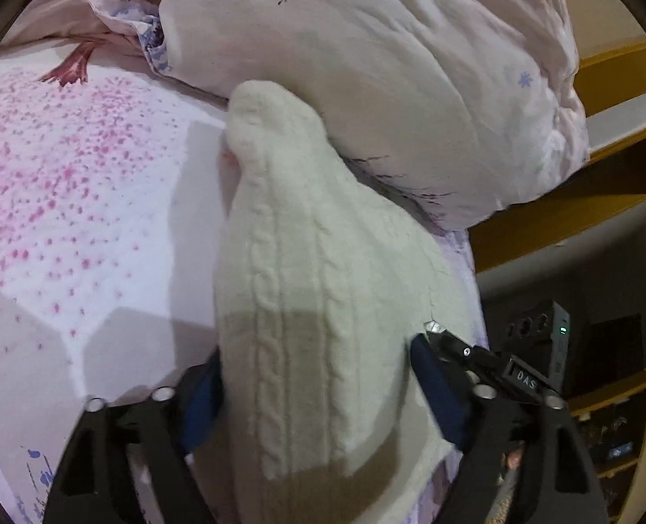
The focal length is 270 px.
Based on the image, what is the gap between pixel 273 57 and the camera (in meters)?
0.126

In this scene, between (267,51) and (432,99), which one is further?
(432,99)

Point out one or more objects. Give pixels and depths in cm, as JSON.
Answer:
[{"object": "sweater", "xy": [318, 269], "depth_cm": 9.1}]

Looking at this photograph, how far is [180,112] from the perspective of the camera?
0.129 meters

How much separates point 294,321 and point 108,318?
0.075 metres

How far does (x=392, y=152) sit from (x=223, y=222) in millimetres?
157

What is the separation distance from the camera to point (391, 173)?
9.72 inches

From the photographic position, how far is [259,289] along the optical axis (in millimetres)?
88

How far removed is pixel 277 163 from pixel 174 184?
0.059 meters

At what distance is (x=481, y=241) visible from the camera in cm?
145.7

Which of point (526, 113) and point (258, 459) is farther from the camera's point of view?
point (526, 113)

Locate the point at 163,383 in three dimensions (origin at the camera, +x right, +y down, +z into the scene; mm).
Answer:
(-65, 48, 84)

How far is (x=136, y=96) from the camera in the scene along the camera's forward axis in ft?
0.351

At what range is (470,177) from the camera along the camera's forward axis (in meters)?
0.233

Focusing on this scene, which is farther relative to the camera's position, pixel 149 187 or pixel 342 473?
pixel 149 187

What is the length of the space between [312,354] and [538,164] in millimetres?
318

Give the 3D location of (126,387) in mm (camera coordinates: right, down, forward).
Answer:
(-76, 47, 73)

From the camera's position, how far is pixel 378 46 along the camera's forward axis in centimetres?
12.1
